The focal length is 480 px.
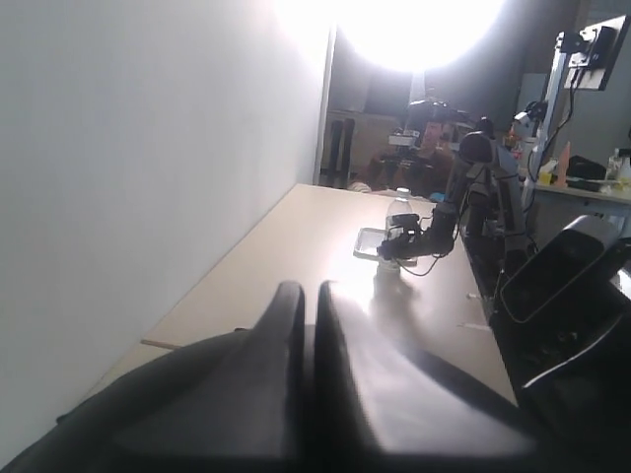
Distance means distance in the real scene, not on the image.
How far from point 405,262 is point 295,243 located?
0.292 m

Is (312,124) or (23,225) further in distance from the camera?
(312,124)

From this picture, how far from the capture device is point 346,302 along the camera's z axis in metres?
0.106

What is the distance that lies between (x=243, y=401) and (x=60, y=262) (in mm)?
556

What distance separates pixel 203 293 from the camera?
3.117ft

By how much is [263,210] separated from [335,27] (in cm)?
93.3

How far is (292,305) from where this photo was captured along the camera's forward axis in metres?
0.102

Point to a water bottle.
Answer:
(396, 211)

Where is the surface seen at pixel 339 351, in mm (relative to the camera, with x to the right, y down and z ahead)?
(5, 24, 85)

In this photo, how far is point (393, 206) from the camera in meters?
1.155

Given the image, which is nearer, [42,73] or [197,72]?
[42,73]

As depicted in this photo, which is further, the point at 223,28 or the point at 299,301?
the point at 223,28

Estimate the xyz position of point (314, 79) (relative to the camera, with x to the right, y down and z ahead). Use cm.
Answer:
(0.6, -47.0, 168.9)

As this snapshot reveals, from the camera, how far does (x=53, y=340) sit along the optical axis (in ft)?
1.836

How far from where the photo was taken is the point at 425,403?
0.219 feet

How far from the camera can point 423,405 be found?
0.216ft

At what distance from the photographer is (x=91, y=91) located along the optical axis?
548mm

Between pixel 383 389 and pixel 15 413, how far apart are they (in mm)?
580
